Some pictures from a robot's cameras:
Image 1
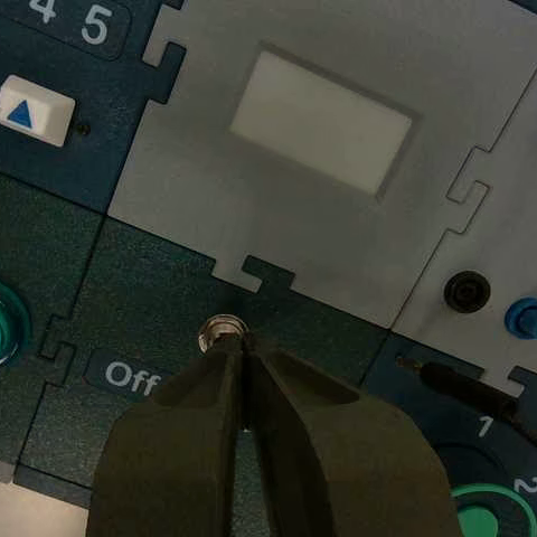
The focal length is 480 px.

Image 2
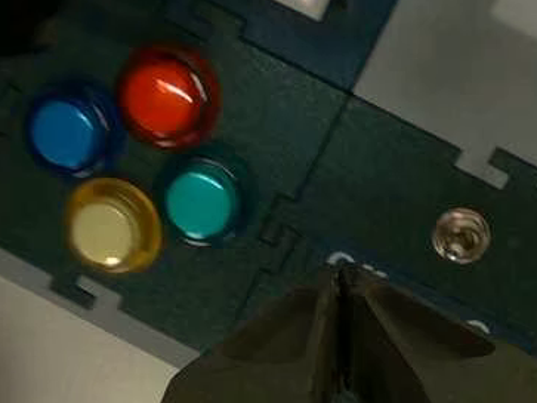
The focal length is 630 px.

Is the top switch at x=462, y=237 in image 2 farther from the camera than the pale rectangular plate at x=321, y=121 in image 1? yes
